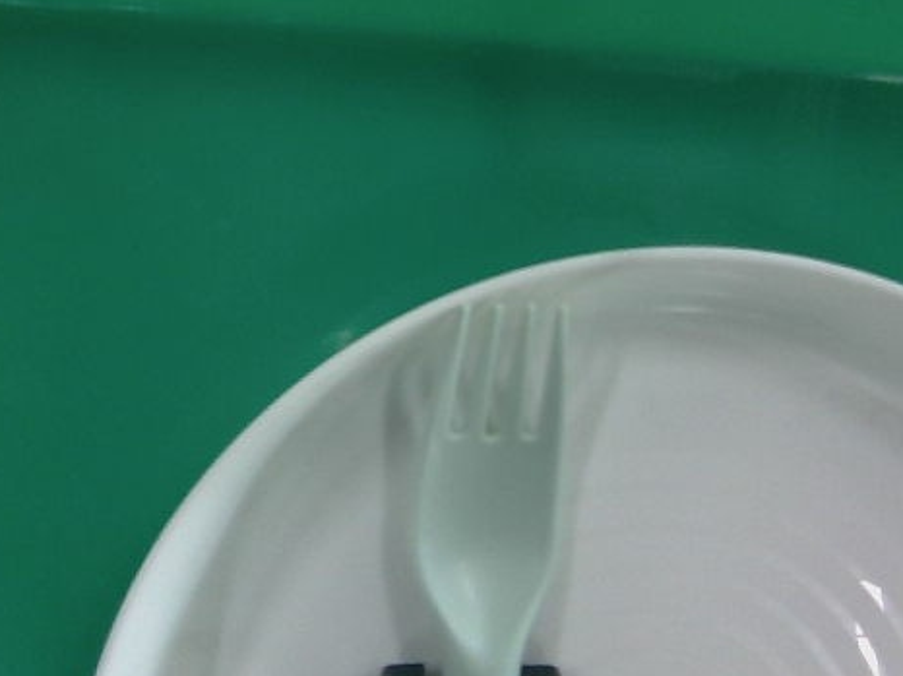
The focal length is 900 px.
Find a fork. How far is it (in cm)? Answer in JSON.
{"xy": [487, 520], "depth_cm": 15.0}
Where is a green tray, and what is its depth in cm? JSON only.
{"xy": [177, 90], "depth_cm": 15.4}
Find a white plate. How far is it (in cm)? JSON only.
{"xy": [797, 467], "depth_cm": 15.4}
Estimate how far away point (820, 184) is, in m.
0.157
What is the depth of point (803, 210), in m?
0.157
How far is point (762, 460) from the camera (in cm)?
15.3
